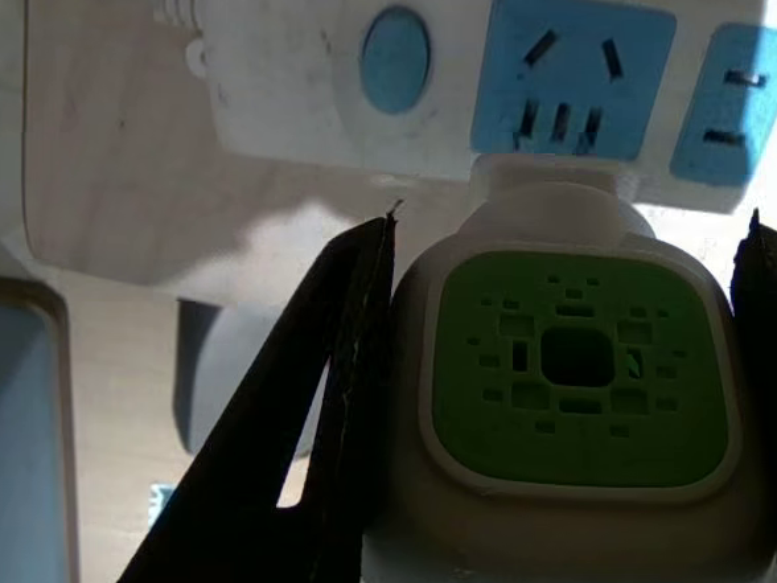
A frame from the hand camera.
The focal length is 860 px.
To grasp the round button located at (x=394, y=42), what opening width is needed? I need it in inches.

Somewhere near 0.5 inches.

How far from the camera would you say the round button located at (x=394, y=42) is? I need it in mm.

The round button located at (x=394, y=42) sits about 155 millimeters away.

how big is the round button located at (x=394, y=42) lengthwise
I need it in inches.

About 0.8 inches, I think.

